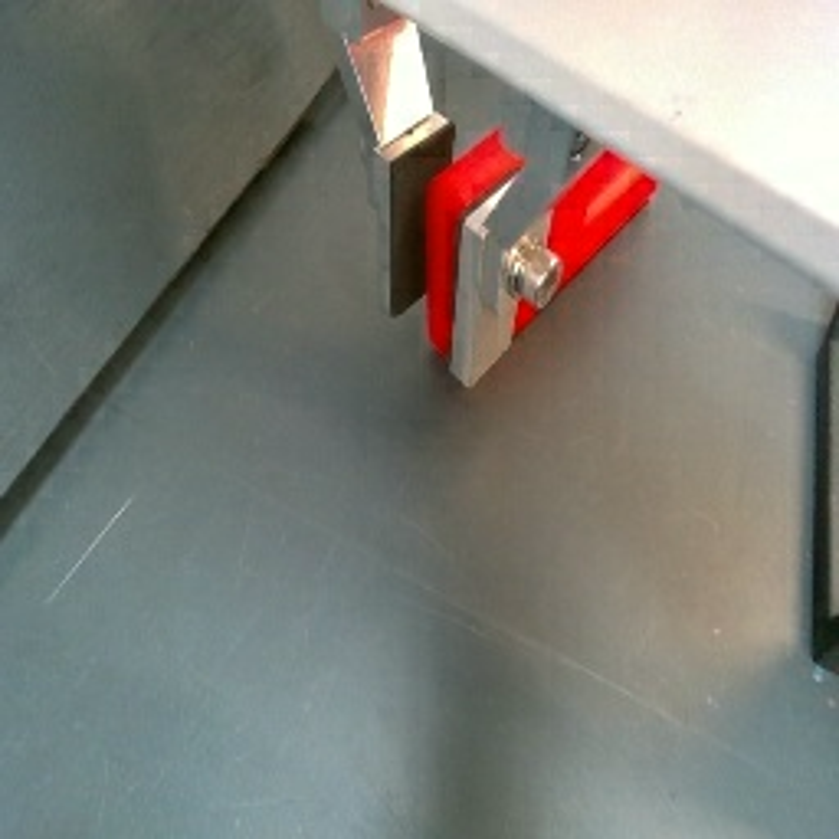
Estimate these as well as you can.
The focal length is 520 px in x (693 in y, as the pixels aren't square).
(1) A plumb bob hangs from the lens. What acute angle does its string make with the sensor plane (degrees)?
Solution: 55 deg
